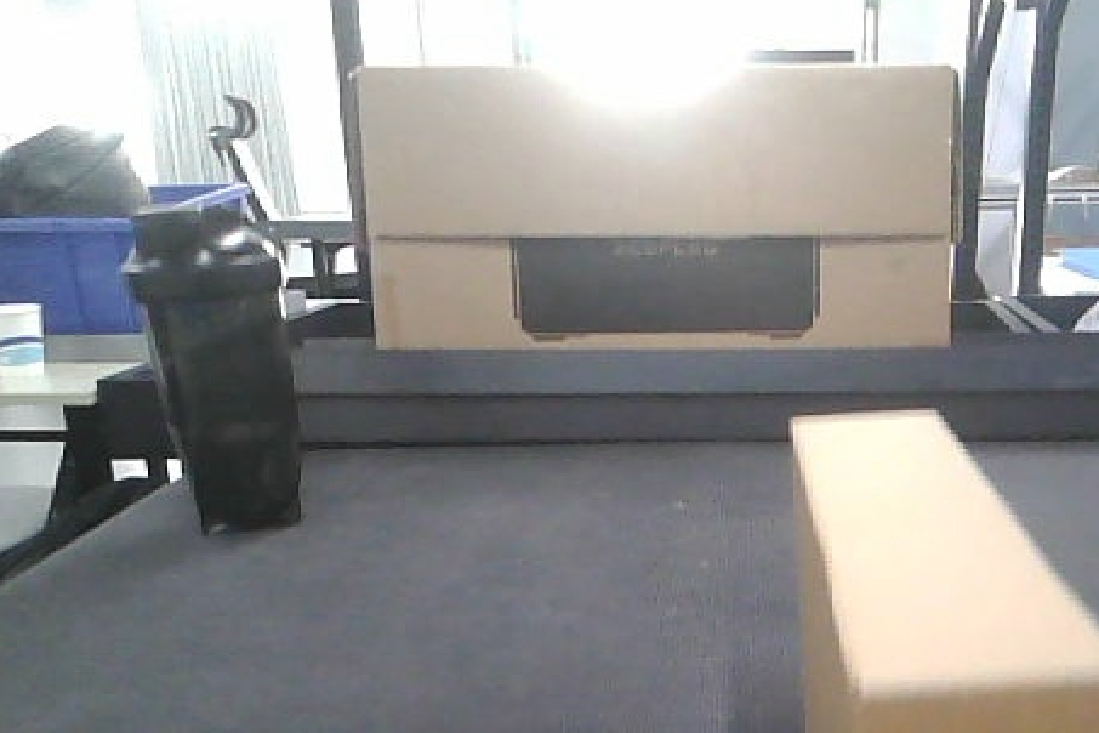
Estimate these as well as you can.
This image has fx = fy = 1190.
How far does the black shaker bottle extend at its longest?
Estimated 19.9 centimetres.
I need to know which of the package and the black shaker bottle is farther from the camera.
The black shaker bottle lies farther out.
